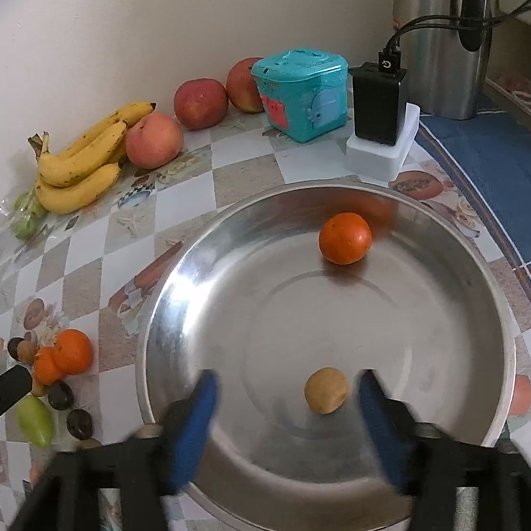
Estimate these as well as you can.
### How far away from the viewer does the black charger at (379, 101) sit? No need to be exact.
7 in

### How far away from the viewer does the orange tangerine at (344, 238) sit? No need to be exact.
7 in

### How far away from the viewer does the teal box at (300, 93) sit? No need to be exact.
8 in

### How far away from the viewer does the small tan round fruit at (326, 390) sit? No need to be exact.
6 in

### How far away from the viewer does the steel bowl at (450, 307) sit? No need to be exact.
7 in

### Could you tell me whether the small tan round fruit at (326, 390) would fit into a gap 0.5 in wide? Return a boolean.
false

